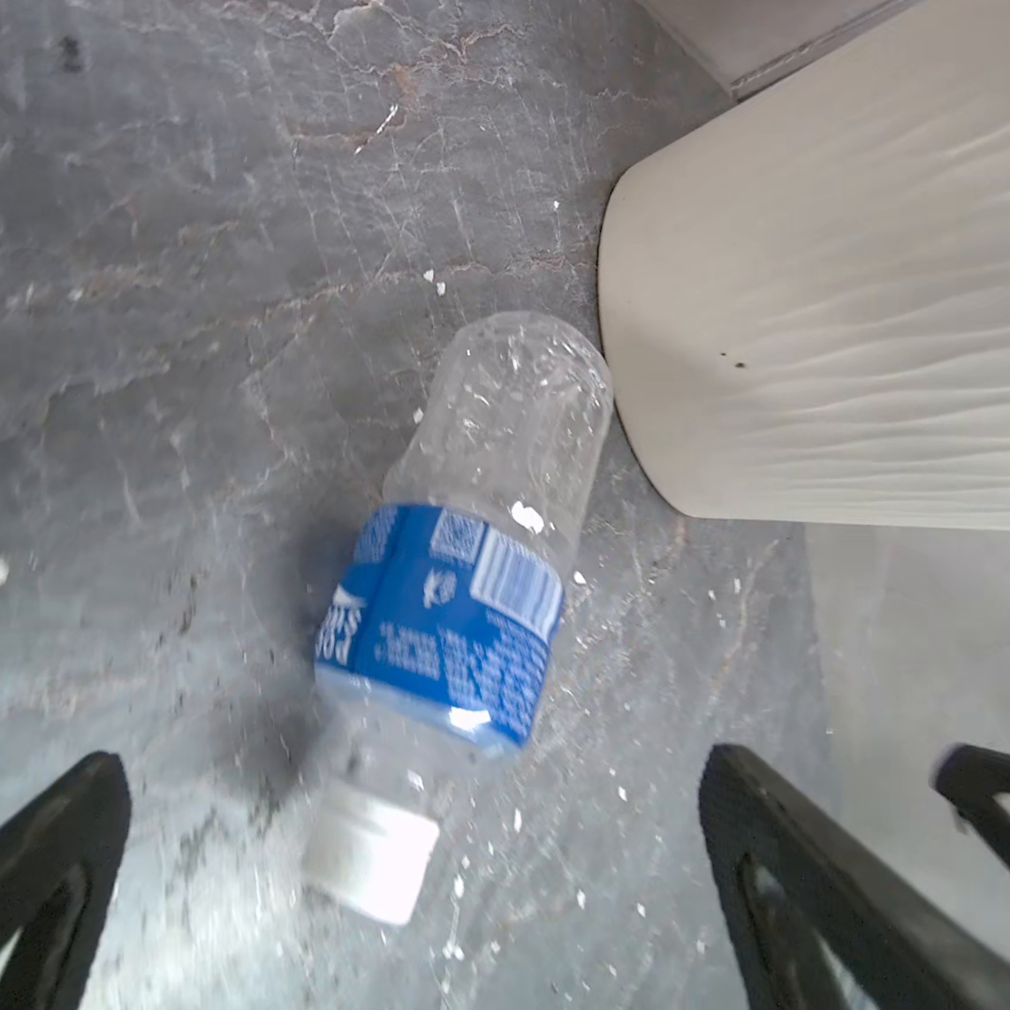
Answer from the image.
- Before the grasp: does the blue label fit within a 3 inches grip aperture? (yes/no)
- Yes.
- Compute the depth of the blue label in camera coordinates. Reply in plain English.
- Looking through the camera, the blue label is about 5.9 inches away.
